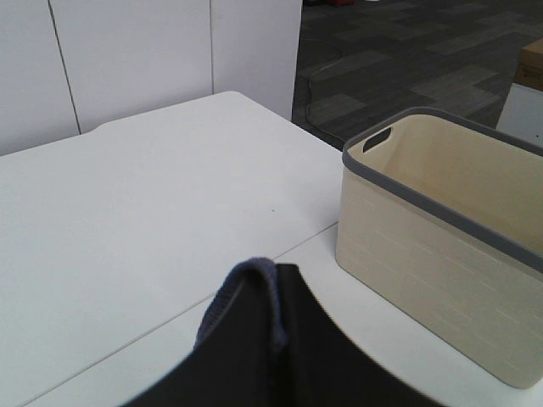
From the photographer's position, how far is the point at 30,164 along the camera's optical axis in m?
0.885

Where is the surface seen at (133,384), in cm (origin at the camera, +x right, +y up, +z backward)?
(-16.6, -24.4, -51.6)

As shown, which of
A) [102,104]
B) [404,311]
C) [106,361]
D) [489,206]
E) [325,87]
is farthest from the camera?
[325,87]

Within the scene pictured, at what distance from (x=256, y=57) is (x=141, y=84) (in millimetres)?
405

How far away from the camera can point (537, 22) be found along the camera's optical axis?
4.615 metres

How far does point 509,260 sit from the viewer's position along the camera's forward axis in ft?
1.510

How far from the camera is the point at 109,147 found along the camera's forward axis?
959 mm

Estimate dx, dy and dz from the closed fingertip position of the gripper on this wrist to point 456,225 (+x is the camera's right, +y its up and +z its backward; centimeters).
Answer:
(21.4, -1.5, -36.4)

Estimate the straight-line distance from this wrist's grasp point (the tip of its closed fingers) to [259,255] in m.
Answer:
0.587

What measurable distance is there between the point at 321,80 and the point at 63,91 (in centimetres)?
242.4

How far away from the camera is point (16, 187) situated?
821mm

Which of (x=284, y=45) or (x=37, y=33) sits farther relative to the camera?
(x=284, y=45)

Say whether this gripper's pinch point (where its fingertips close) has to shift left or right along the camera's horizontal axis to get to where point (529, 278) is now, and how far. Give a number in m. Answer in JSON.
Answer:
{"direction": "right", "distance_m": 0.278}

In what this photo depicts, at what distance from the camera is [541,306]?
45.6 cm

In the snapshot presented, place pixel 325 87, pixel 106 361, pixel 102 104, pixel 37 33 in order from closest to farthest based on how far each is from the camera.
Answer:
1. pixel 106 361
2. pixel 37 33
3. pixel 102 104
4. pixel 325 87

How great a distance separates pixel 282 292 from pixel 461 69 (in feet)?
12.328

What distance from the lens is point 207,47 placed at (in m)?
1.178

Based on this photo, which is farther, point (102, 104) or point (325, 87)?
point (325, 87)

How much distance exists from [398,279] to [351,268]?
0.278ft

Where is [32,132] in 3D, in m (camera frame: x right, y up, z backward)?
(-0.536, 0.118, -0.956)

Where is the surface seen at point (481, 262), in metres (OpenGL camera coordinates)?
(0.244, -0.089, -0.487)

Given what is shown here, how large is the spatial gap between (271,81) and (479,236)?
106.6 centimetres

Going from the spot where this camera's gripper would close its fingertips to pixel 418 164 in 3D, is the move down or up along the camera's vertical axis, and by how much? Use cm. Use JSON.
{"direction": "up", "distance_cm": 6.7}

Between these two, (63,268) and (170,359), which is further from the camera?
(63,268)

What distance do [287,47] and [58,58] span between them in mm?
737

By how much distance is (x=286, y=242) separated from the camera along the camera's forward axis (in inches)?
28.77

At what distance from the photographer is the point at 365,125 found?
102.31 inches
